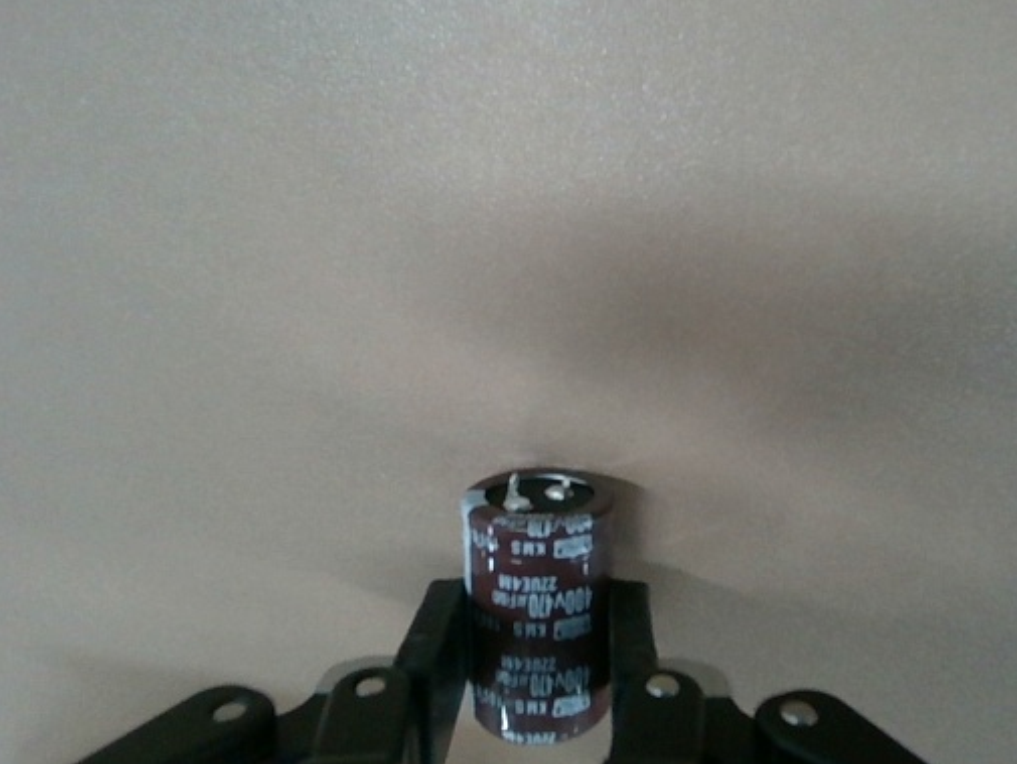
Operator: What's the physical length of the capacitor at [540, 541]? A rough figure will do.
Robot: Measured end to end, the capacitor at [540, 541] is approximately 0.05 m.
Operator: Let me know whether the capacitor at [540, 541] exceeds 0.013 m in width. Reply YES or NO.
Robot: YES.
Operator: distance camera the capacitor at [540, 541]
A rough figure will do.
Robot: Looking through the camera, the capacitor at [540, 541] is about 0.14 m away.
